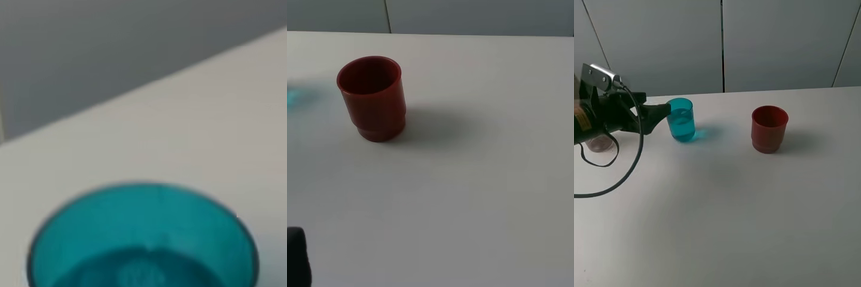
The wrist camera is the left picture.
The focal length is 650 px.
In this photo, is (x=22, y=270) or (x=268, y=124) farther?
(x=268, y=124)

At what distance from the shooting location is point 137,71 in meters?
0.609

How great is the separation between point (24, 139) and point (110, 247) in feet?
0.505

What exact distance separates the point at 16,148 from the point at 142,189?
155 millimetres

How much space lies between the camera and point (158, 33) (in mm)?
598

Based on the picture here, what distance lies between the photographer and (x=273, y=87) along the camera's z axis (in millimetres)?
474

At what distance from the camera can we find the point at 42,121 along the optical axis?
57.1cm

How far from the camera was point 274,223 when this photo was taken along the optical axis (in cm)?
35.3

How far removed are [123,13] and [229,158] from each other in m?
0.216

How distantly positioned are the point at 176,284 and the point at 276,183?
12.6 cm

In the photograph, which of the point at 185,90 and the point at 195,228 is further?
the point at 185,90

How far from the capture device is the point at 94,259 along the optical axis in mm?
271

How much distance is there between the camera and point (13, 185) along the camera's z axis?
0.370 metres

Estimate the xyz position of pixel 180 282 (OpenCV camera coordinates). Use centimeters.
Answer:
(1.6, 5.9, 27.9)

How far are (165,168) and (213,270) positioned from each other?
12.8cm

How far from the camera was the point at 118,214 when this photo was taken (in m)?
0.269

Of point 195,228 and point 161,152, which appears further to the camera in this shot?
point 161,152

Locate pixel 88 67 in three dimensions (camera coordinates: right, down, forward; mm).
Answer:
(-48, -66, 572)

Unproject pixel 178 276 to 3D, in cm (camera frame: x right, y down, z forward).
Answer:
(1.5, 5.7, 27.9)

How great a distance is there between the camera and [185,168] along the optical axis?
15.34 inches

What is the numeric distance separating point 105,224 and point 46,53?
296mm
